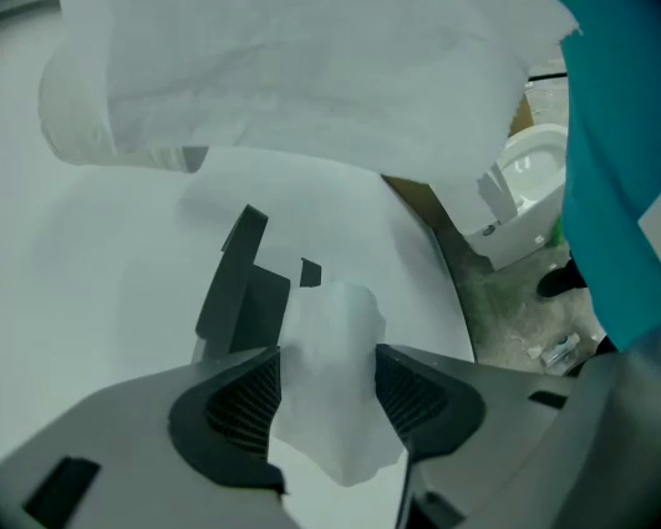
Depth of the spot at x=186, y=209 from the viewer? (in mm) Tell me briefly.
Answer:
The depth is 194 mm.
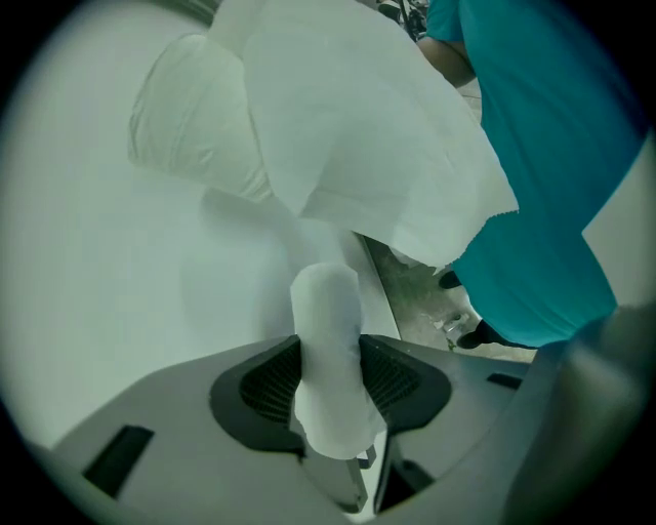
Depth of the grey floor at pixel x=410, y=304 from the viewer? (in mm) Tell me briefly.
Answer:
The depth is 1101 mm.
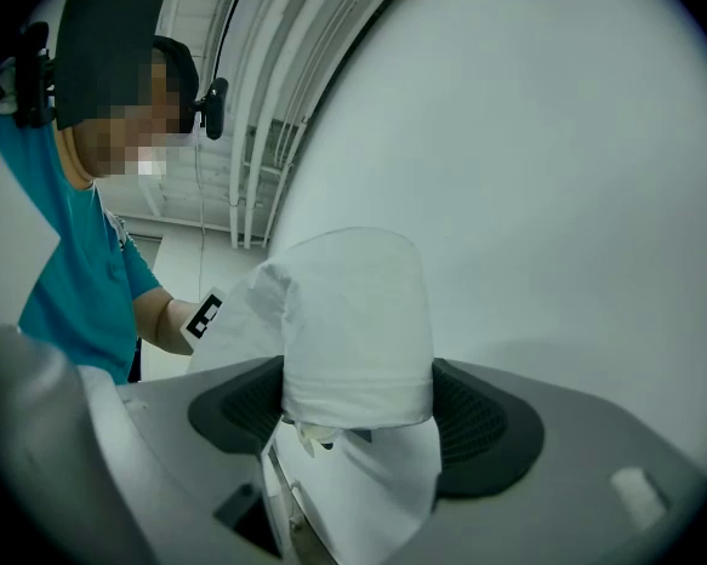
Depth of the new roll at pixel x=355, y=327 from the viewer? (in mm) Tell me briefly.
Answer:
The depth is 76 mm.
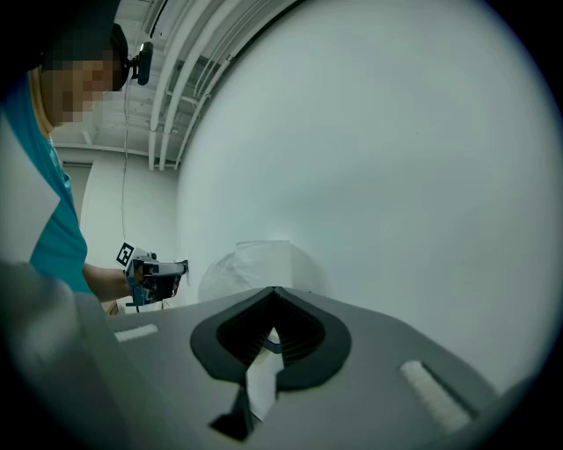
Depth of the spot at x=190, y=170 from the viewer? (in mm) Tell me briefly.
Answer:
The depth is 1019 mm.
